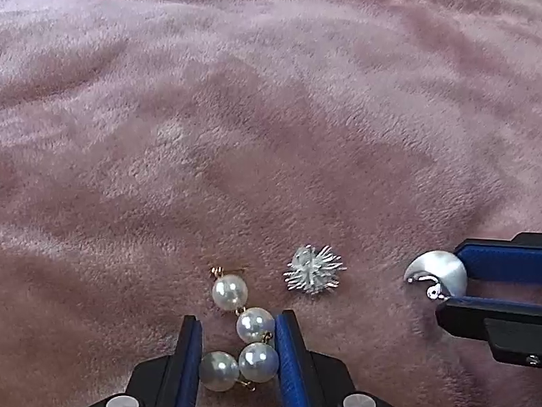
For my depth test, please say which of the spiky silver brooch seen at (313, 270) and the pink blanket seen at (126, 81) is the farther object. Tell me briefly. The pink blanket is more distant.
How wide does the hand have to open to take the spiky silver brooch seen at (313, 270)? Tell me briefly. Probably around 1.7 cm.
